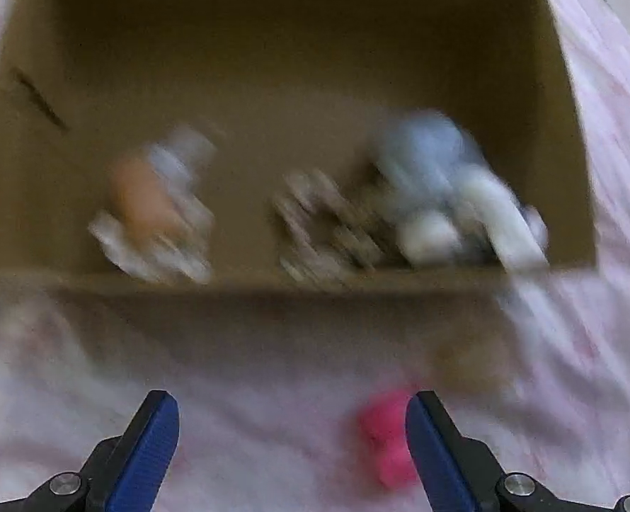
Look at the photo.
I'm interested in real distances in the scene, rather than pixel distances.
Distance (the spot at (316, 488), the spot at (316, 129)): 7.9 in.
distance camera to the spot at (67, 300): 7.8 in.
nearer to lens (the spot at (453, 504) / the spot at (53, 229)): The spot at (453, 504).
